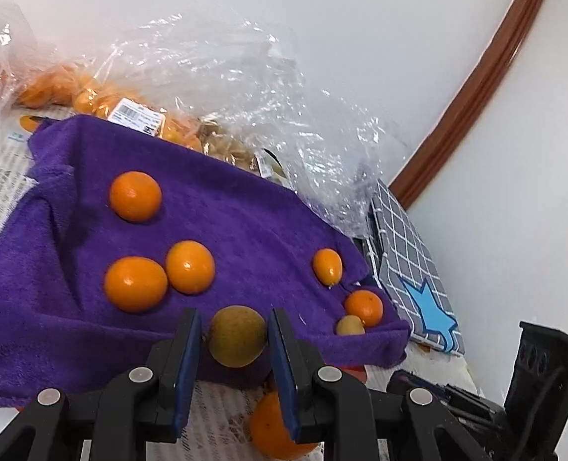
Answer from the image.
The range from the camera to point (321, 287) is 31 cm.
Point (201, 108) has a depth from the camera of 36 cm.
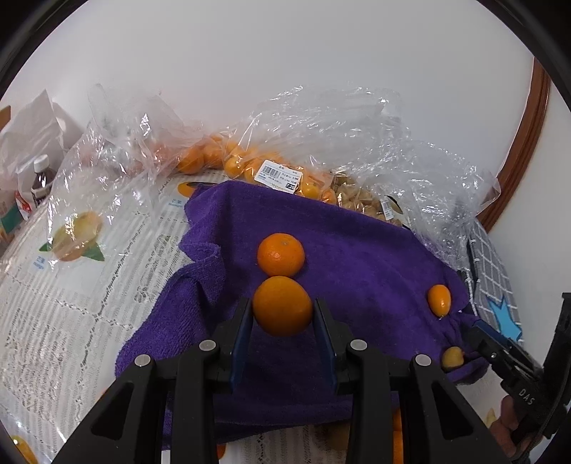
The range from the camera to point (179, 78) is 26 cm.
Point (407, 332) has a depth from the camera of 19 cm.
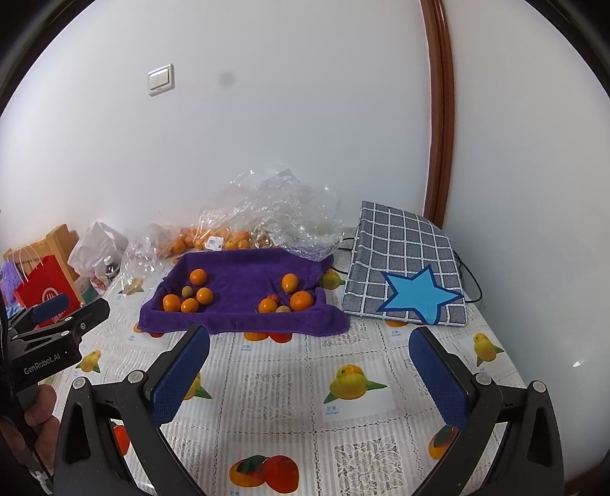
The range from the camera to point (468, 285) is 51 cm.
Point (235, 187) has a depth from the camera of 59 cm.
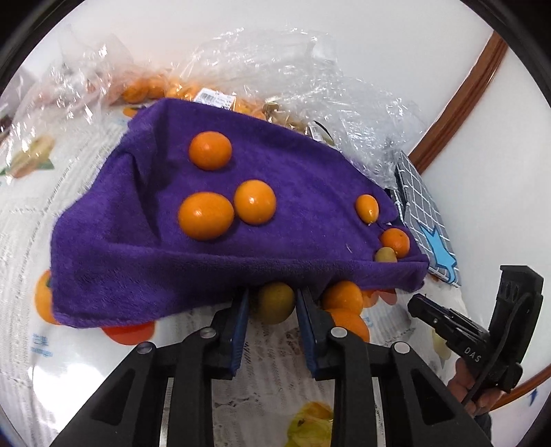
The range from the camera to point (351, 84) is 27 cm.
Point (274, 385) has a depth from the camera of 11 cm.
